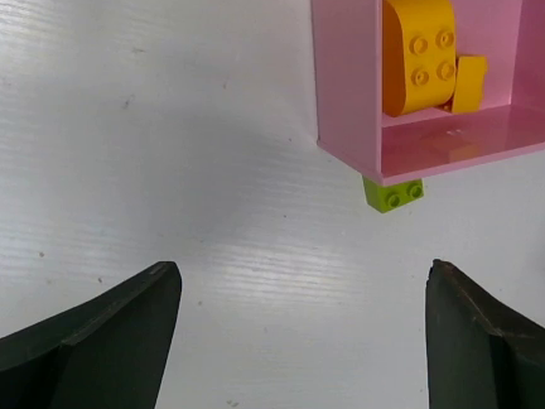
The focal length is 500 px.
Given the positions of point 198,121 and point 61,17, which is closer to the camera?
point 61,17

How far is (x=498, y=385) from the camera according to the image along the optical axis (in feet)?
0.235

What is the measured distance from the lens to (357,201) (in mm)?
316

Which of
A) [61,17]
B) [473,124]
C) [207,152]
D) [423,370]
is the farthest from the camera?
[423,370]

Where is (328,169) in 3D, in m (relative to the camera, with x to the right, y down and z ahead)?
(0.034, -0.021, 0.302)

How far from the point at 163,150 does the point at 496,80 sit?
21.8 cm

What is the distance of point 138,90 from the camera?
250 mm

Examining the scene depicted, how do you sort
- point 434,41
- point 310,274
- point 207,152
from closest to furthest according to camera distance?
point 434,41
point 207,152
point 310,274

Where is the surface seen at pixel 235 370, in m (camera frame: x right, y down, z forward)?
(-0.025, 0.111, 0.329)

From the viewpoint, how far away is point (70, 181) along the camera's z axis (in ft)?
0.833

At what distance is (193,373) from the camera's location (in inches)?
12.51

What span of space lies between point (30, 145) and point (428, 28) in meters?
0.202

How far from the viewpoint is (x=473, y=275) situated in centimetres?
37.7

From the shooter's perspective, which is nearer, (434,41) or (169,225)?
(434,41)

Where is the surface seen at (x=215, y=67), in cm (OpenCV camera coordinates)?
(-2.9, -7.0, 25.9)

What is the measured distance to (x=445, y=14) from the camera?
24.8cm

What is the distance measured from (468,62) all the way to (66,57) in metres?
0.206

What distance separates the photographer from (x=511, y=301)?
1.323 ft

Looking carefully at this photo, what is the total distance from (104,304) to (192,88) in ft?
0.551

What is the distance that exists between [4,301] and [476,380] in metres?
0.250

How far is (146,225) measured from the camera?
27.5 cm

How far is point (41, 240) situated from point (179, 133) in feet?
0.293
